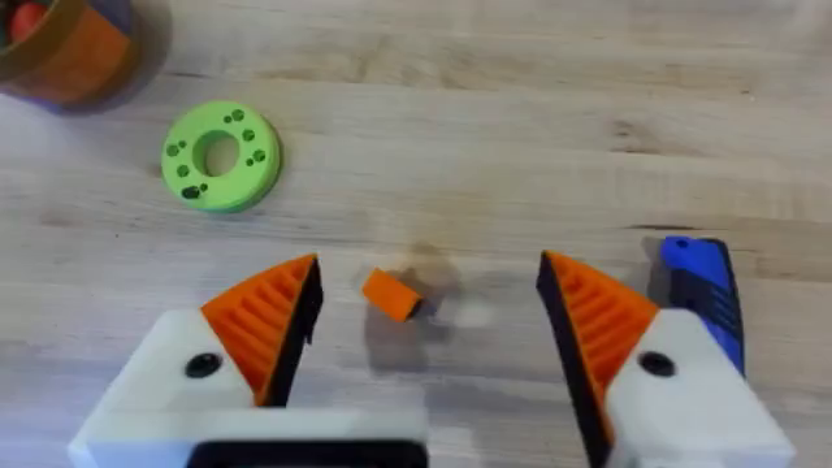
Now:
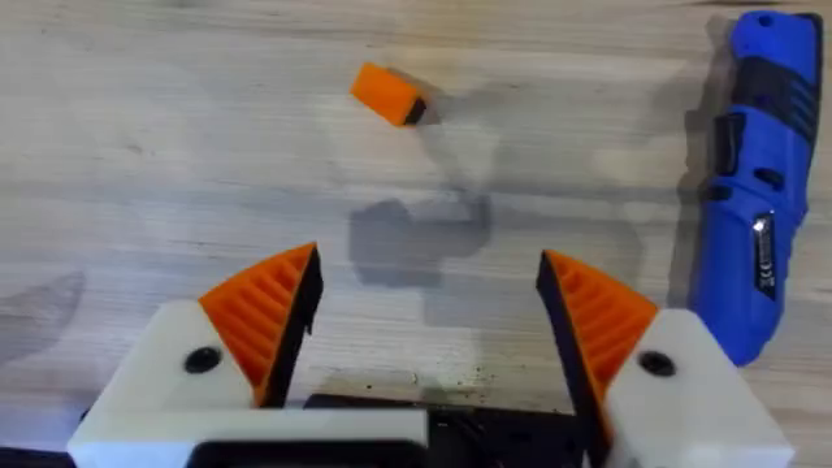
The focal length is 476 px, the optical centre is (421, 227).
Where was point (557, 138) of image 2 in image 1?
[532, 329]
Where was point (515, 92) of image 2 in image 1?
[495, 291]
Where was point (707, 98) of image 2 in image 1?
[652, 298]
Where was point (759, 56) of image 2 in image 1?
[684, 269]
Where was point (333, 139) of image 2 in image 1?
[342, 327]
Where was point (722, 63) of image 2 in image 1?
[658, 271]
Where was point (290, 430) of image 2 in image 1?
on the gripper
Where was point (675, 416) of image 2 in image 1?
on the gripper
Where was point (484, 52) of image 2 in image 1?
[469, 259]
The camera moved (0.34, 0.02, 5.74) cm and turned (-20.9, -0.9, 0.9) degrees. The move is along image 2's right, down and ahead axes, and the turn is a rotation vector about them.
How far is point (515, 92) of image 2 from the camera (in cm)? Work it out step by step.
Same point in image 1: (495, 291)
Lens distortion: small
Without the rotation = (495, 291) rotated by (20.9, 0.9, -0.9) degrees = (504, 114)
Disparity in y = 114 - 92 = 22 px
Pixels from centre = 114 - 227 = -113 px
Depth = (focal length · move down - pixels from centre · move ahead) / disparity = (476 · 0.02 - (-113) · 5.74) / 22 = (9.52 - (-648.62)) / 22 = 658.14 / 22 = 29.9 cm
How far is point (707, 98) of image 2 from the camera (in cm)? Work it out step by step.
Same point in image 1: (652, 298)
Lens distortion: small
Without the rotation = (652, 298) rotated by (20.9, 0.9, -0.9) degrees = (664, 118)
Disparity in x = 664 - 707 = -43 px
Pixels from centre = 664 - 421 = 243 px
Depth = (focal length · move right - pixels from centre · move ahead) / disparity = (476 · 0.34 - 243 · 5.74) / (-43) = (161.84 - 1394.82) / (-43) = -1232.98 / (-43) = 28.7 cm
